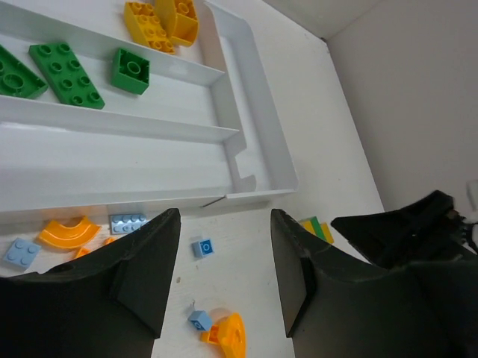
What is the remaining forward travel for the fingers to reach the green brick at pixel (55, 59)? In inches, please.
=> 6.1 inches forward.
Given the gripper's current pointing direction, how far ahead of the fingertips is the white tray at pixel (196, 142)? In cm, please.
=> The white tray at pixel (196, 142) is 16.6 centimeters ahead.
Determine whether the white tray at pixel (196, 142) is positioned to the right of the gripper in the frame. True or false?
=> False.
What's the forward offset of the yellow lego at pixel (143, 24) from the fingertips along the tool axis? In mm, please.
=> About 249 millimeters, forward only.
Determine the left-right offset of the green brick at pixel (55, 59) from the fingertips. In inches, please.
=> Probably 5.9 inches to the left.
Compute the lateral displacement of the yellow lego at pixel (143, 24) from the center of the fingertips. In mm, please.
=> Estimate: 98 millimeters to the left.
